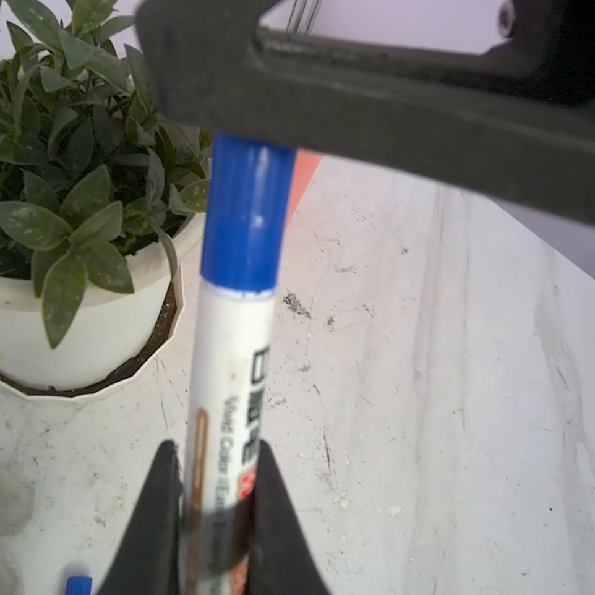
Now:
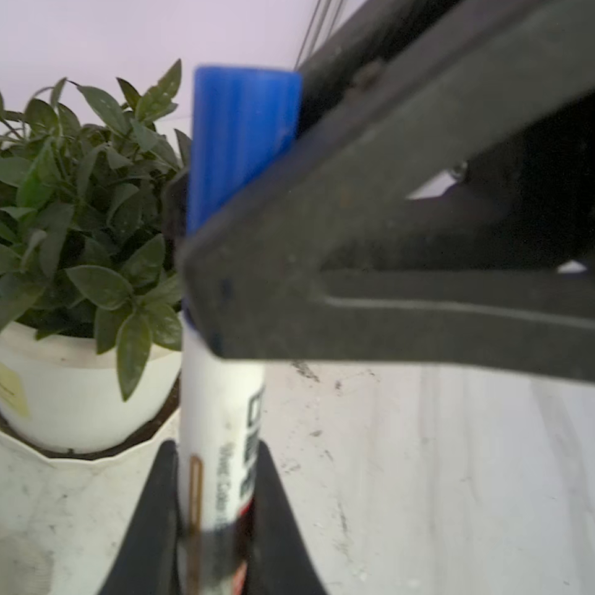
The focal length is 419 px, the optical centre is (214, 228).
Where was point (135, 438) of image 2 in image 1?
[117, 375]
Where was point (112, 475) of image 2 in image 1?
[94, 410]
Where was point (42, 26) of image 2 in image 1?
out of view
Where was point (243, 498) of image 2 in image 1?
moved
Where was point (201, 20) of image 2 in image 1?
out of view
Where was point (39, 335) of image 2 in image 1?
out of view
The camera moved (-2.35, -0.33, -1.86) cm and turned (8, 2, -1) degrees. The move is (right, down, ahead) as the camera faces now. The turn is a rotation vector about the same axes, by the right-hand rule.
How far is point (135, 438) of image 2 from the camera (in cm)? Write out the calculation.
Same point in image 1: (117, 375)
Lens distortion: small, but non-square pixels can throw off triangulation
Depth by eye ≈ 28.1 cm
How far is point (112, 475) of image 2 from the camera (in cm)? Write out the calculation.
Same point in image 1: (94, 410)
Lens distortion: small, but non-square pixels can throw off triangulation
Depth by eye ≈ 27.1 cm
